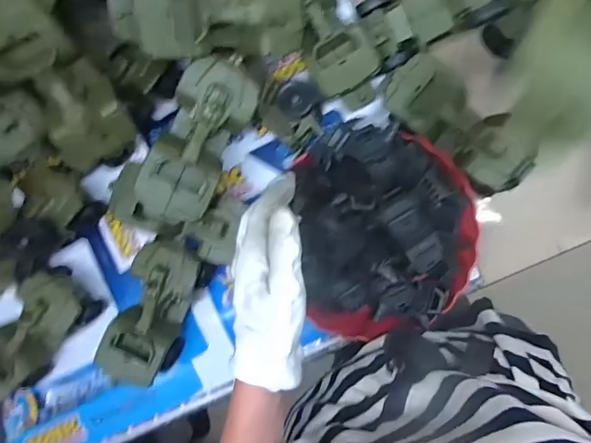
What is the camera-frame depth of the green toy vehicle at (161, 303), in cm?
58.8
